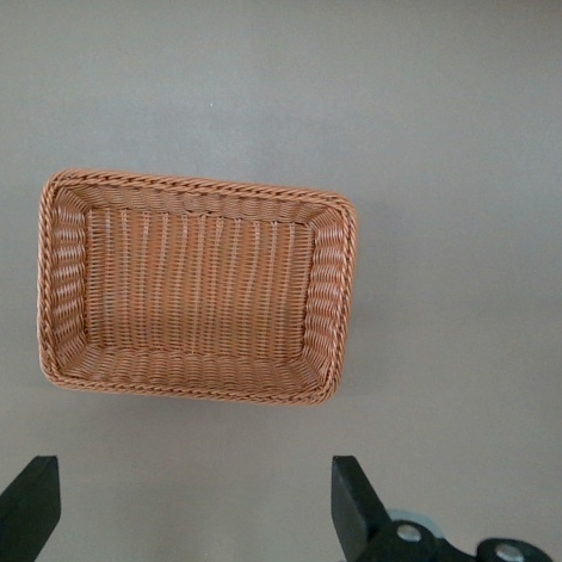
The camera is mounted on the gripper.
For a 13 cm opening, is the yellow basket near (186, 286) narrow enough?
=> No.
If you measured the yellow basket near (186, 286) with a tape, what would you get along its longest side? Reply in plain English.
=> The span of the yellow basket near (186, 286) along its longest direction is 34.1 cm.
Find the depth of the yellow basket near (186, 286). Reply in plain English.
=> The distance between the lens and the yellow basket near (186, 286) is 56.7 cm.
